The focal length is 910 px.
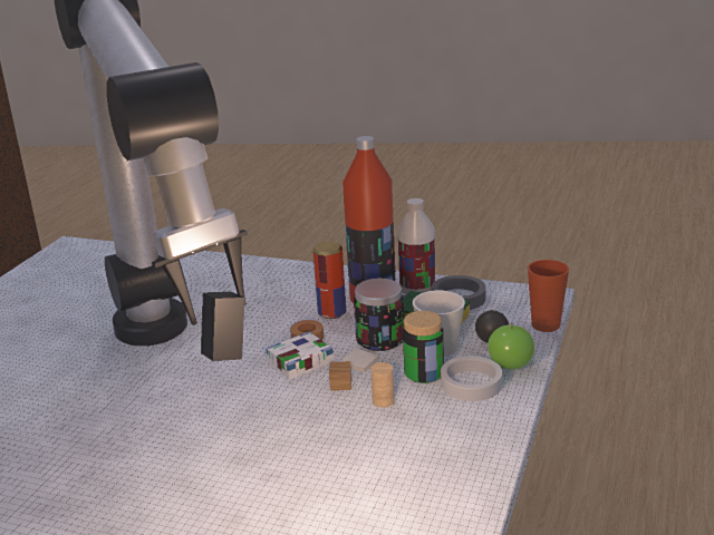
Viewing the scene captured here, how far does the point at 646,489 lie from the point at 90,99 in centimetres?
162.2

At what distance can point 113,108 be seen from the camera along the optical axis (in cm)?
109.9

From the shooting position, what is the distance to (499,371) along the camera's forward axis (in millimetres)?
1421

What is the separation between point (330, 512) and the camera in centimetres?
118.0

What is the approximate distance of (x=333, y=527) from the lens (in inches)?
45.39

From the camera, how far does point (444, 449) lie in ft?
4.227

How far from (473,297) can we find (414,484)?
19.92 inches

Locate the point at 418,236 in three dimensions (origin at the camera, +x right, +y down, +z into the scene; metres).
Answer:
(0.112, -0.056, 1.662)

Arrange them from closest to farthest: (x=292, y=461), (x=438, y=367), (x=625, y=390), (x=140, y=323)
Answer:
(x=292, y=461) → (x=438, y=367) → (x=140, y=323) → (x=625, y=390)

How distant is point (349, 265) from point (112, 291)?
431 mm

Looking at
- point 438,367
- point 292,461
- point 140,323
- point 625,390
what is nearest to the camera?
point 292,461

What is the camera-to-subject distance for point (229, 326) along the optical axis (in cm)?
117.6

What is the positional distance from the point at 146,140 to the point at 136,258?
51.8 centimetres

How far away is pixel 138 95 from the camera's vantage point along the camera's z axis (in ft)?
3.449

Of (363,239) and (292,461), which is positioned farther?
(363,239)

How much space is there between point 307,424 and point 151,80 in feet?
1.860

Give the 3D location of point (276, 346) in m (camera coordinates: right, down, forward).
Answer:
(-0.135, 0.131, 1.517)

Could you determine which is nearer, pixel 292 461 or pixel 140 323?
pixel 292 461

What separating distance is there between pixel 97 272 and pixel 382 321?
0.700 m

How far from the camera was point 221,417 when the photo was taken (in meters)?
1.385

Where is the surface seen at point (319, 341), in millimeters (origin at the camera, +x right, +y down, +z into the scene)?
(-63, 124, 1523)

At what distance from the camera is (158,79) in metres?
1.070
